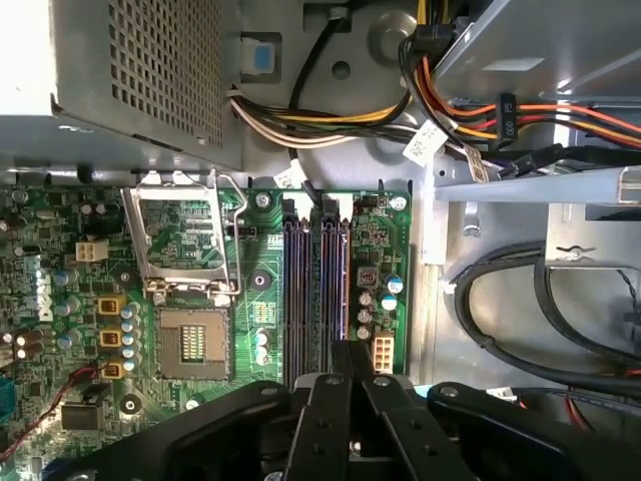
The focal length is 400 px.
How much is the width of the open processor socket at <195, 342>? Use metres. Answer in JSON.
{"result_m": 0.039}
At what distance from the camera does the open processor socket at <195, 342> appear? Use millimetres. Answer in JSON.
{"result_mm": 219}
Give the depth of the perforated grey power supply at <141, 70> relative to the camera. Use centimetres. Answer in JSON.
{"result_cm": 9.9}
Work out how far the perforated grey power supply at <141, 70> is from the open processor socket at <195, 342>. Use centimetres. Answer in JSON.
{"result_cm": 15.7}
